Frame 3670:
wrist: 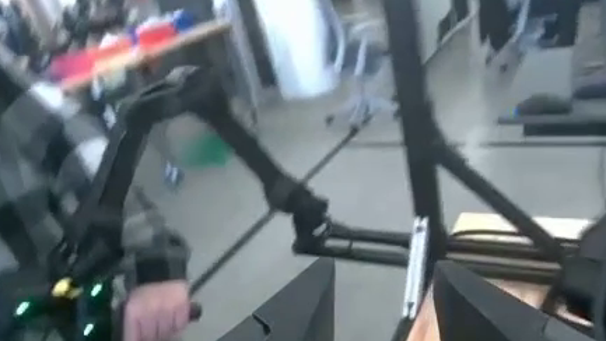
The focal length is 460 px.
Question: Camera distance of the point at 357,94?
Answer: 4.41 m

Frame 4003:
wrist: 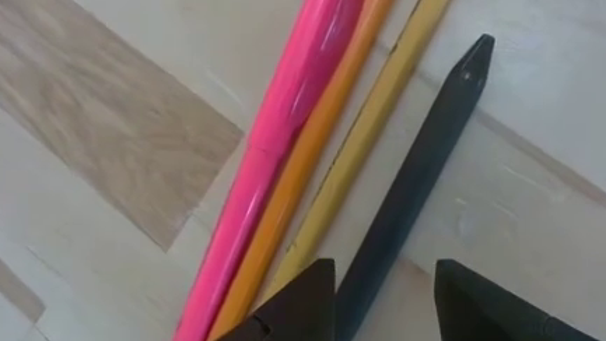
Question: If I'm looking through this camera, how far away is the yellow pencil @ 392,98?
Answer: 0.13 m

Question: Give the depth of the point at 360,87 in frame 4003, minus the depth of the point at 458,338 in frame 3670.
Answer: 0.05 m

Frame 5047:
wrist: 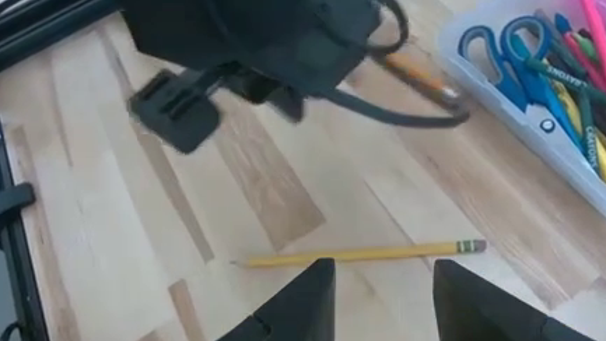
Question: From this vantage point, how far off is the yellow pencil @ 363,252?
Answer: 0.34 m

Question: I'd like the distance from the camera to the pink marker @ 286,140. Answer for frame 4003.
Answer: 0.13 m

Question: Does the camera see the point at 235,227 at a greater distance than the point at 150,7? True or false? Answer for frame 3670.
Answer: False

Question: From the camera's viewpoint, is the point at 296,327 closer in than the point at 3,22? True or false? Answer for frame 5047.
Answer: True

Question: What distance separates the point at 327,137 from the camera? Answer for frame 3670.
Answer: 3.95 m

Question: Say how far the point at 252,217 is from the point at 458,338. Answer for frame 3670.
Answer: 3.00 m

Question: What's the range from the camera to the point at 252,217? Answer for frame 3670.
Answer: 3.05 m

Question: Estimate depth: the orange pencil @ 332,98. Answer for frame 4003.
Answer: 0.13 m

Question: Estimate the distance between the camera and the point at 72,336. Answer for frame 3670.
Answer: 0.49 m

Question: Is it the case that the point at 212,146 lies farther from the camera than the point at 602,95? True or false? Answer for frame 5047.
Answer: True

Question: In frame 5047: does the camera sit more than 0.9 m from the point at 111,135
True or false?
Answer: False

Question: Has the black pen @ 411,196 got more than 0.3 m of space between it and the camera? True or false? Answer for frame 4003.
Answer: False

